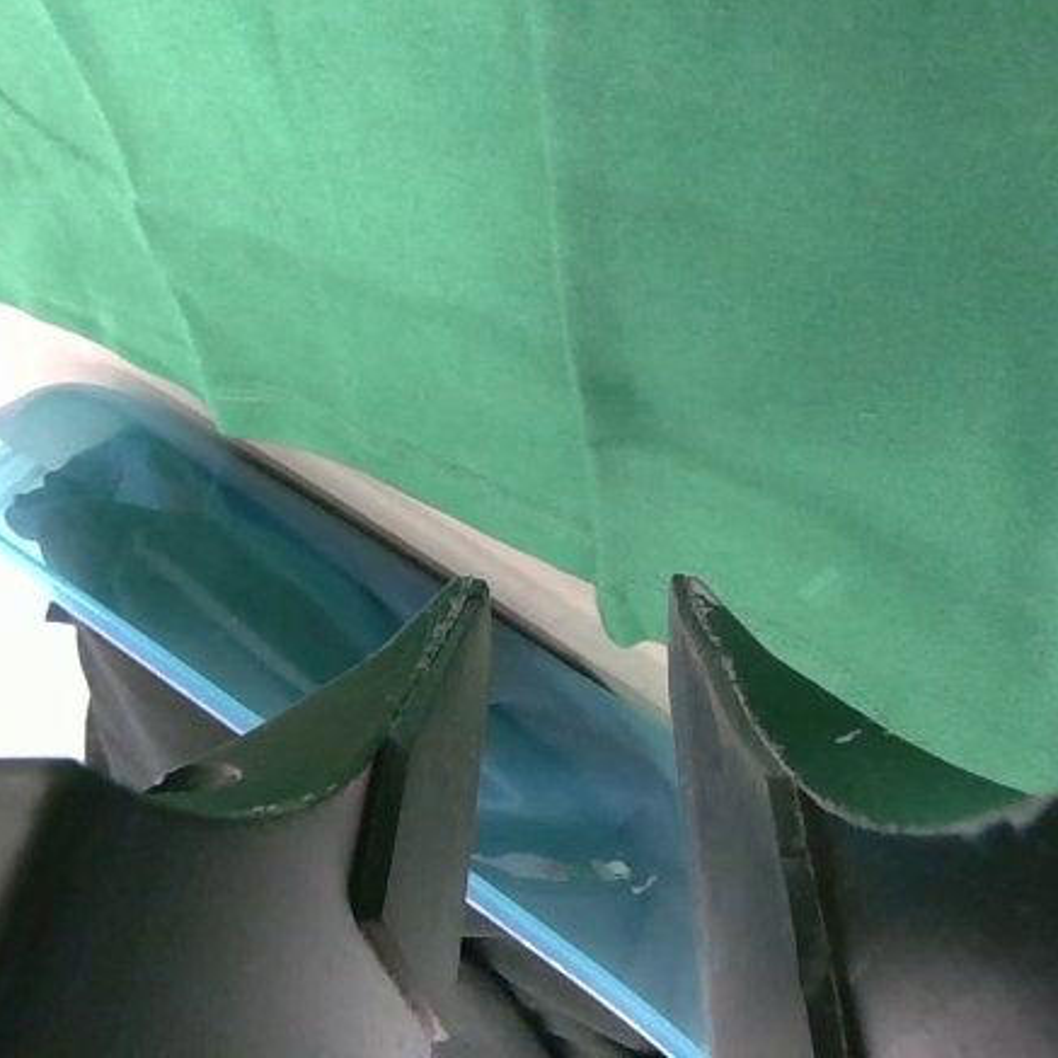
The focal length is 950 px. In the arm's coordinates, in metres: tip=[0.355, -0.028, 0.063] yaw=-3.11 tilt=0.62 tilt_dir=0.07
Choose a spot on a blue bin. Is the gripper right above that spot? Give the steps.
Blue bin: at (25, 502)
Going straight down, the gripper lands at: (707, 441)
Gap right in the image: about -0.188 m
Gap up in the image: about -0.091 m
Image right, in the arm's axes = (cos(yaw), sin(yaw)) = (cos(-3.11), sin(-3.11)) = (-1.000, -0.032)
Image up, in the arm's axes = (-sin(yaw), cos(yaw)) = (0.032, -1.000)
Move = gap right * image right + gap up * image up = -0.188 * (-1.000, -0.032) + (-0.091) * (0.032, -1.000) = (0.185, 0.097) m
New position = tip + move = (0.355, -0.028) + (0.185, 0.097) = (0.540, 0.069) m
Length of the move = sqrt(0.185^2 + 0.097^2) = 0.209 m
Lined up (within 0.02 m)? 0.209 >= 0.02, so no
